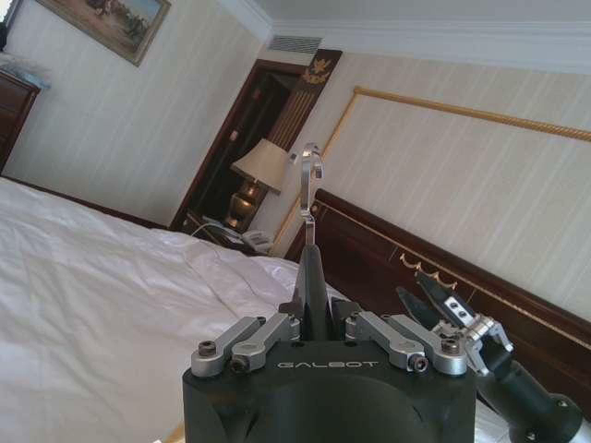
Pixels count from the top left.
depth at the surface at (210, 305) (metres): 1.23
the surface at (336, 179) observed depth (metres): 2.62
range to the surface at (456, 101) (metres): 2.19
